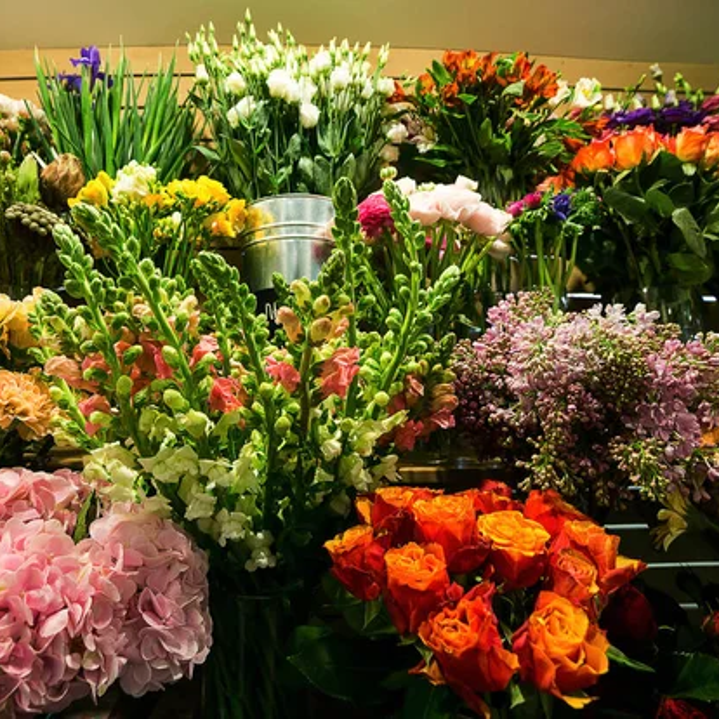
Question: What is the depth value of the red flower at pixel (360, 561)?
Answer: Seen from the camera, the red flower at pixel (360, 561) lies at a depth of 51.9 cm.

Question: Looking at this photo, what's the depth of the spot at (146, 596)?
Answer: The camera is separated from the spot at (146, 596) by 50.5 cm.

Question: camera to the spot at (191, 369) distance pls
Answer: The camera's distance to the spot at (191, 369) comes out to 52.1 cm.

Question: Using depth, how far is the spot at (146, 596) from the red flower at pixel (360, 561)?
Answer: Measured in 3D, the distance from the spot at (146, 596) to the red flower at pixel (360, 561) is 15.6 cm.

Question: Work out how far the spot at (61, 567) is from the camera's viewpoint.
Answer: Looking through the camera, the spot at (61, 567) is about 49.4 cm away.

Question: I'd like the distance from the camera to the spot at (120, 563).
Answer: The camera's distance to the spot at (120, 563) comes out to 50.0 cm.

